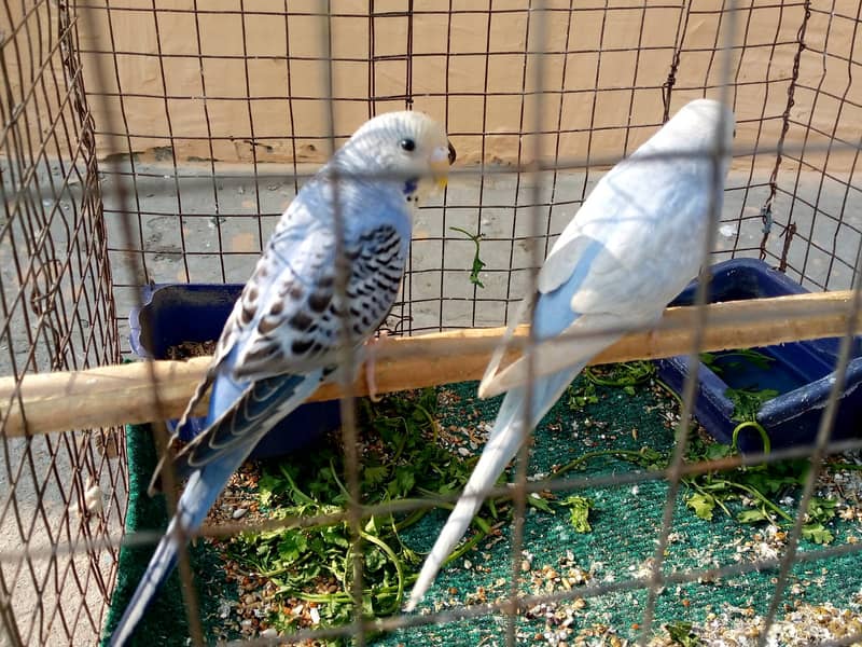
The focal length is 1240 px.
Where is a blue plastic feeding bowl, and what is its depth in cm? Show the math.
Pixel: (204, 327)
Endpoints: (143, 288), (309, 441)
Span in pixels = √((309 - 143)² + (441 - 288)²) = 226 px
Real span ≈ 9.5 cm
Distance = focal length × real span / span in pixels = 1240 × 9.5 / 226 = 52.1 cm
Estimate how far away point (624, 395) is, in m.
0.557
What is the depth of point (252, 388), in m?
0.362
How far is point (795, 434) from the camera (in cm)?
50.3
